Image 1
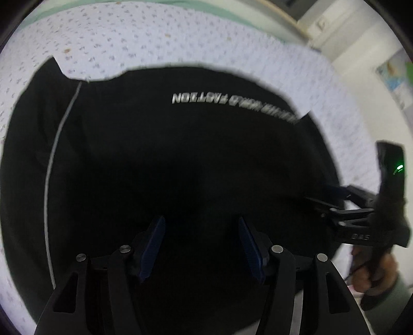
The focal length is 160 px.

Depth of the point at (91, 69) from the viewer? The depth is 17.9 centimetres.
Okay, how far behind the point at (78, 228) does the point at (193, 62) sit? 18.2 centimetres more distance.
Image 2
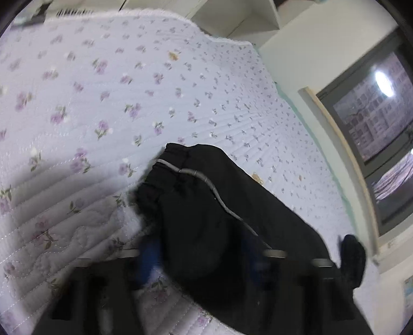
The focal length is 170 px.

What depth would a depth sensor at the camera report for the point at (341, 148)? About 67.8 centimetres.
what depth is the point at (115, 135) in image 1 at About 11.7 centimetres from the camera.
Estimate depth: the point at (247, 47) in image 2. I'd say 59.0 centimetres.
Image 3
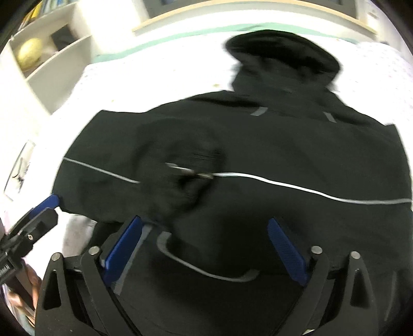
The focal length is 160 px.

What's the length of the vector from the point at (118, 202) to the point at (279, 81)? Roughly 34.1 centimetres in a straight line.
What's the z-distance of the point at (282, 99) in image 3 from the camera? It's 23.1 centimetres away.
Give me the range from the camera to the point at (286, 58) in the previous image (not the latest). I'd say 67.7 centimetres.
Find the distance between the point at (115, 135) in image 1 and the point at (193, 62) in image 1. They're about 25.9 centimetres apart.
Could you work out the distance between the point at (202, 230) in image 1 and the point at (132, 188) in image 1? Roughly 6.1 centimetres.
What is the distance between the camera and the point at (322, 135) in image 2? I'd estimate 71.9 centimetres.
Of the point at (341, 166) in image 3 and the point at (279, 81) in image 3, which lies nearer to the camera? It looks like the point at (341, 166) in image 3 is nearer.
